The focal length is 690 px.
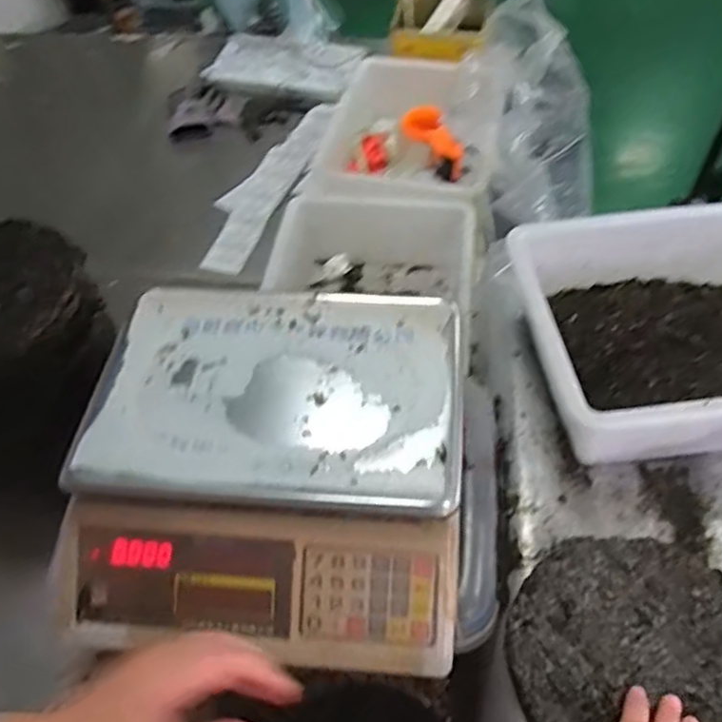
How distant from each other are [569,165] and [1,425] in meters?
1.016

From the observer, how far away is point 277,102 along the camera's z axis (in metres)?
1.399

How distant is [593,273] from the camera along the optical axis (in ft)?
2.599

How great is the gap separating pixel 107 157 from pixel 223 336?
114.4cm

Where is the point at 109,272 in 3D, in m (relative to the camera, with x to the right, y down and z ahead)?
(-0.405, -0.142, 1.121)

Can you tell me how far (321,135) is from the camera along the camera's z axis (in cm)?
124.9

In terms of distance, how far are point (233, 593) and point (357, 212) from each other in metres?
0.646

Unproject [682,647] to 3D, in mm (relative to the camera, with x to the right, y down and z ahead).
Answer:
(263, 234, 557)

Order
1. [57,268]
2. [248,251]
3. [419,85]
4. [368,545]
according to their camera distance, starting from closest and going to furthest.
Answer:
[368,545]
[57,268]
[248,251]
[419,85]

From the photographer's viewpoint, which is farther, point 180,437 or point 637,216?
point 637,216

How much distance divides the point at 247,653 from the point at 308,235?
72.8 cm

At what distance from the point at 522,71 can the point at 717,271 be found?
0.793 metres

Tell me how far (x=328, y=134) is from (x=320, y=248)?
0.289 meters

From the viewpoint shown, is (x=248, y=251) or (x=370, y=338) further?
(x=248, y=251)

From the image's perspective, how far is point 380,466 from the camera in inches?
21.61

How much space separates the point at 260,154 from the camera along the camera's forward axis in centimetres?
132.4

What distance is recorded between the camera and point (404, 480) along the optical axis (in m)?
0.538

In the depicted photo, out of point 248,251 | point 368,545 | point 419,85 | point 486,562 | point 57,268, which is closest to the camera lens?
point 368,545

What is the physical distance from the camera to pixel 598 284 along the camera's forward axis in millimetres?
804

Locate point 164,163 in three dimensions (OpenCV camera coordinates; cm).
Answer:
(-40.8, -41.0, 144.4)

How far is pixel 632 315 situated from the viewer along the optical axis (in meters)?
0.755

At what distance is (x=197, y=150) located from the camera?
1401 mm

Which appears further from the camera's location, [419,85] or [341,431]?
[419,85]
